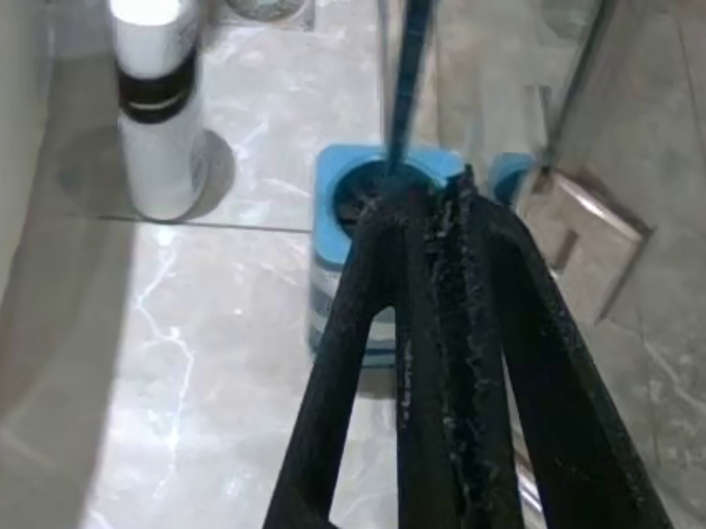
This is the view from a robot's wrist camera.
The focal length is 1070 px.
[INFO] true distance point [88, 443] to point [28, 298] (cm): 13.1
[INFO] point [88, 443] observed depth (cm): 73.5
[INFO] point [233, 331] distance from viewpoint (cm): 78.7
